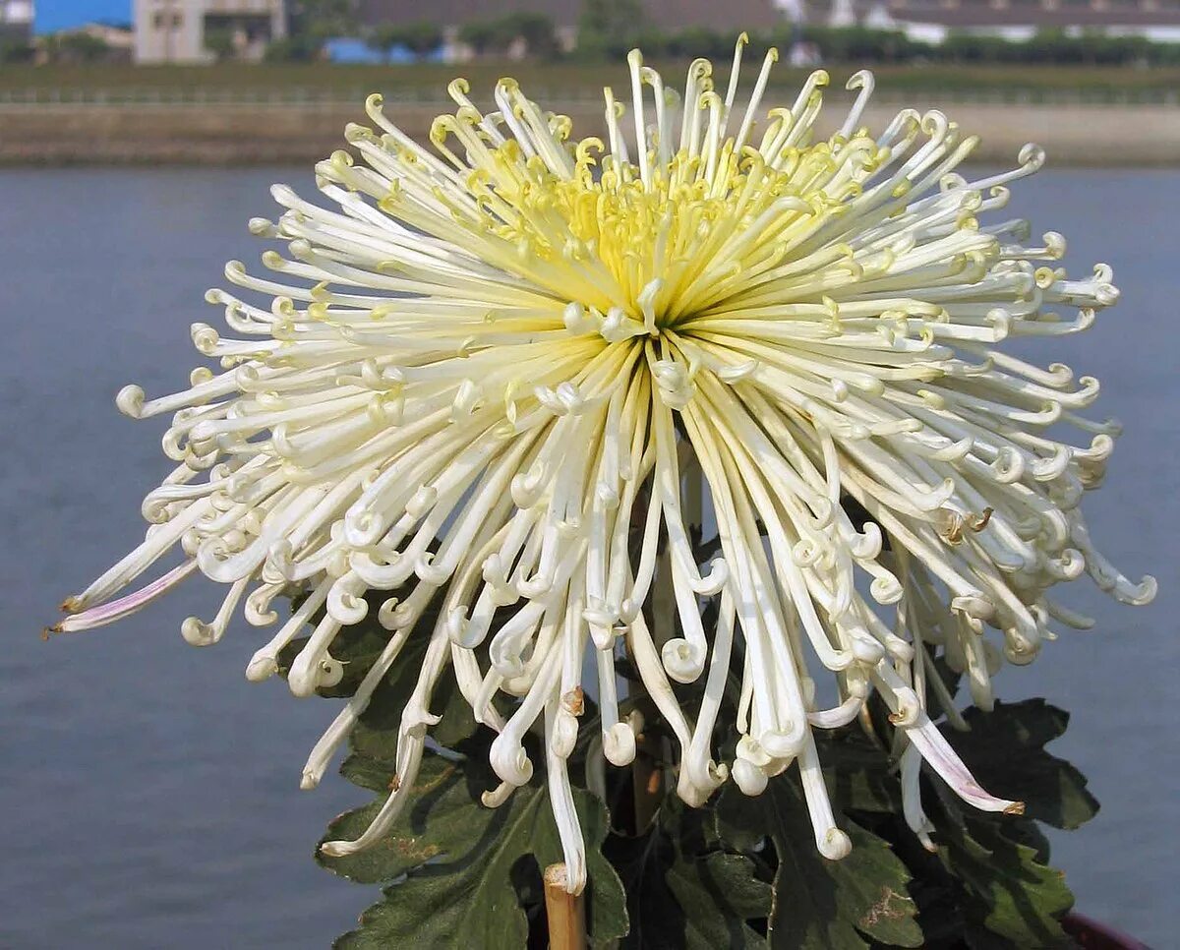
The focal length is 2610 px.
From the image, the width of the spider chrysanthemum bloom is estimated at 6.7 inches.
